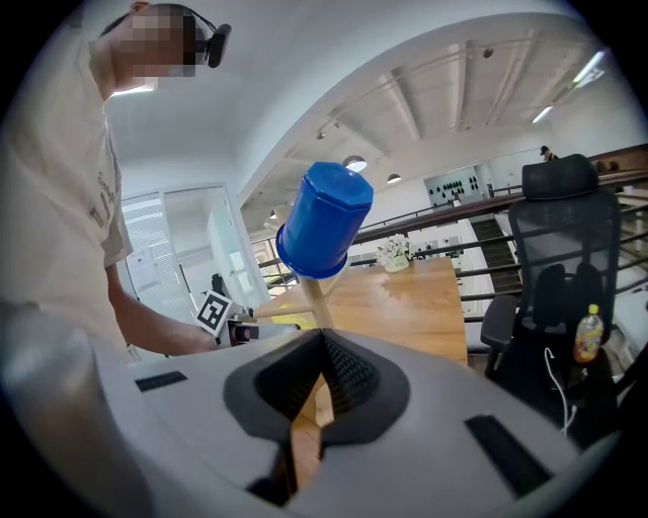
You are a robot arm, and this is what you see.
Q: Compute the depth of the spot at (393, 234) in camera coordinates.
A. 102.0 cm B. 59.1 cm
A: A
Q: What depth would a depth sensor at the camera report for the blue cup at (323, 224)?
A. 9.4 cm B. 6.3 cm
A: A
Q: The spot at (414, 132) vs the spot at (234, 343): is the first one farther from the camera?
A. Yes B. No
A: A
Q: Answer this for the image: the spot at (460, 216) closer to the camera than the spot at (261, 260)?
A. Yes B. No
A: A
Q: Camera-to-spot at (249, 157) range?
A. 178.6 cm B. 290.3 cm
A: A
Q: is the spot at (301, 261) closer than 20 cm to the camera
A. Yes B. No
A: A
